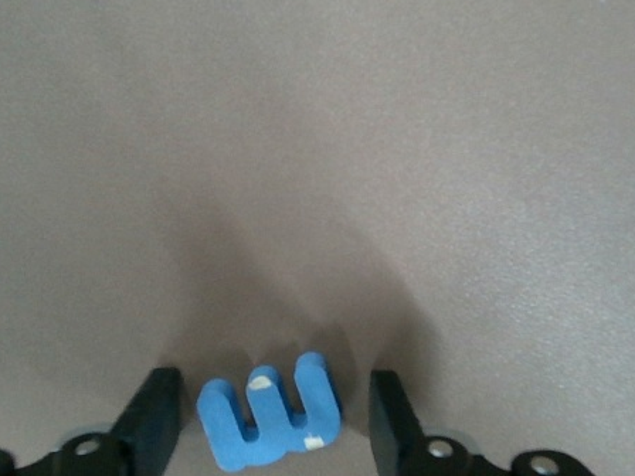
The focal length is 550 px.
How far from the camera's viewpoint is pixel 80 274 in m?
0.149

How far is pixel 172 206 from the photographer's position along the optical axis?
0.145 meters

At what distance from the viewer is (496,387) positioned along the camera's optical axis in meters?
0.153

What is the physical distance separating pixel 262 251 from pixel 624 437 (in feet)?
0.369

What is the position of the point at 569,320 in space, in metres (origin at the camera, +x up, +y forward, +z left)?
(-0.022, 0.149, -0.068)

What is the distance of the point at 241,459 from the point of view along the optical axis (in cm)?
14.9

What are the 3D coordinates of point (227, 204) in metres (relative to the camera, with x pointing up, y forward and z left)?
(0.009, 0.145, 0.024)

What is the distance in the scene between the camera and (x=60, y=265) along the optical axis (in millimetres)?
149

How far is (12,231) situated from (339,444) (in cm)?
10.8

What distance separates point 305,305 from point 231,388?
0.031 m

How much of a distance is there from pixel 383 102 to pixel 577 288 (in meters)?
0.072

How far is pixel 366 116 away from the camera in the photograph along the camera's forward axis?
14.0cm

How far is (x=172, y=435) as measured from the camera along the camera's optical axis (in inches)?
6.11

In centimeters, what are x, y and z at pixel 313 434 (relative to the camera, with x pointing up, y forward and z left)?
(-5.1, 14.7, 0.1)

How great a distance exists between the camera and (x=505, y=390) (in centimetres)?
15.3

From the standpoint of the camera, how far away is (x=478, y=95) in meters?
0.139
